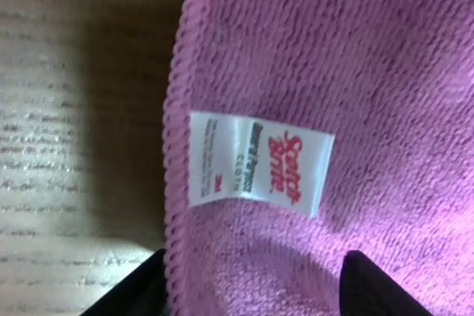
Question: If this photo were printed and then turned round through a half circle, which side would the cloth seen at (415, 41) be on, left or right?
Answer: Left

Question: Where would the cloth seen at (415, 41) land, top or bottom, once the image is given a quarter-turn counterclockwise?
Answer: Top

